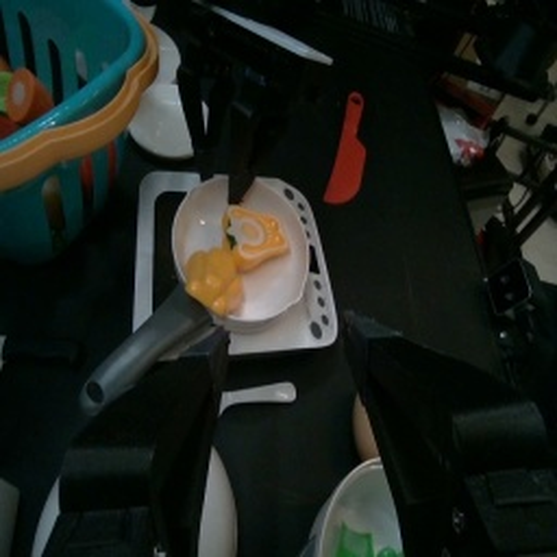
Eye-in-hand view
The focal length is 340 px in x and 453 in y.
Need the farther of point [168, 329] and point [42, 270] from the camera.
point [42, 270]

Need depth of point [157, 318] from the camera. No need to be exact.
approx. 0.25 m

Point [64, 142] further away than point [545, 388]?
no

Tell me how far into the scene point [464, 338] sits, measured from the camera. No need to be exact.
approx. 0.40 m

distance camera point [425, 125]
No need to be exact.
approx. 0.56 m

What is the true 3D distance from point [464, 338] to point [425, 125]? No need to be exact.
approx. 0.30 m

